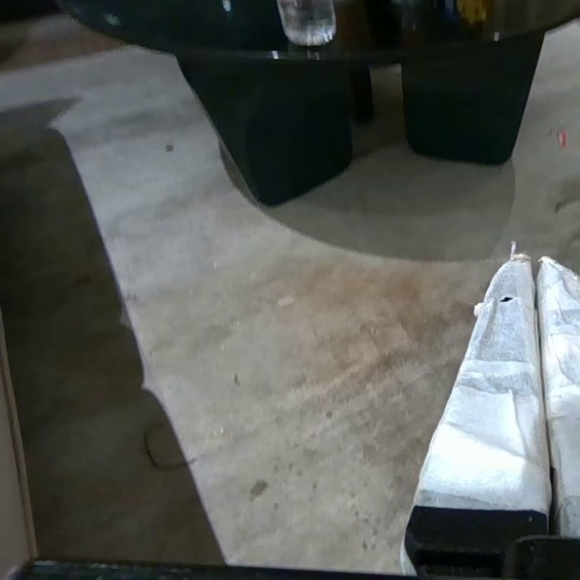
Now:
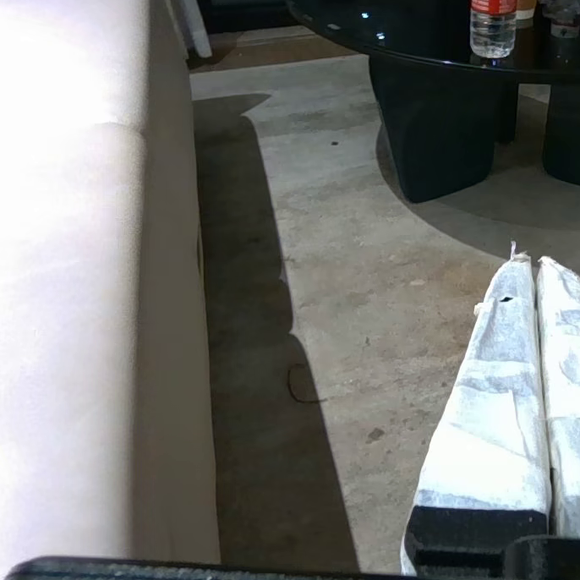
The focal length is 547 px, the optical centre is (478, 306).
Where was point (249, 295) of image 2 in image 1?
[85, 350]
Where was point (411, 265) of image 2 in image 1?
[276, 280]
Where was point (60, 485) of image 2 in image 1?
out of view
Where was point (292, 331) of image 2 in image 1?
[145, 385]
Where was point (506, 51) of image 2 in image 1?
[328, 33]
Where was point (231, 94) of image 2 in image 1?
[27, 102]
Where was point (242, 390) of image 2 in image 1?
[89, 469]
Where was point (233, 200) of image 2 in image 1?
[50, 235]
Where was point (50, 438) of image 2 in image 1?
out of view
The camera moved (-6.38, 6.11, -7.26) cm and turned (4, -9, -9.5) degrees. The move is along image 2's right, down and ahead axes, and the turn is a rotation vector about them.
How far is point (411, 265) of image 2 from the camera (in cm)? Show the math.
In image 1: (276, 280)
Lens distortion: small
With the camera's turn undone = (276, 280) rotated by (-4, 9, 9.5) degrees = (373, 294)
Disparity in x = 373 - 411 = -38 px
Pixels from centre = 373 - 478 = -105 px
Depth = (focal length * move right - pixels from centre * move ahead) / disparity = (547 * (-6.38) - (-105) * (-7.26)) / (-38) = (-3489.86 - 762.3) / (-38) = -4252.16 / (-38) = 111.9 cm
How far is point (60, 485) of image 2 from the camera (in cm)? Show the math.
In image 1: out of view, so can't triangulate
Depth by eye ~ 32.8 cm
